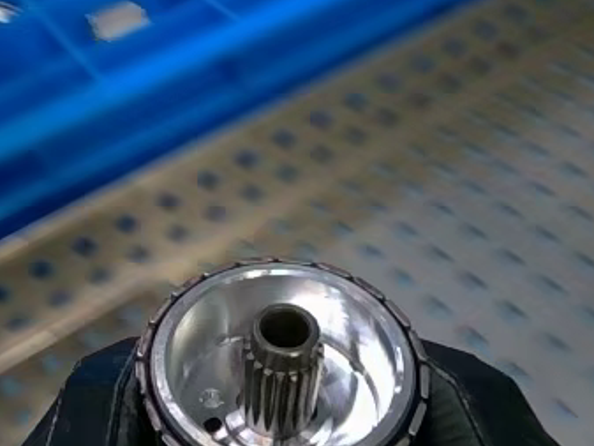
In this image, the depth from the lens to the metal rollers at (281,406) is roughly 79 millimeters.
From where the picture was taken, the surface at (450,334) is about 206 millimeters away.
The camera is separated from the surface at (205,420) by 81 millimeters.
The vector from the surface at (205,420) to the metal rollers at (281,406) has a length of 10 millimeters.
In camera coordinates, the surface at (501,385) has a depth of 80 millimeters.
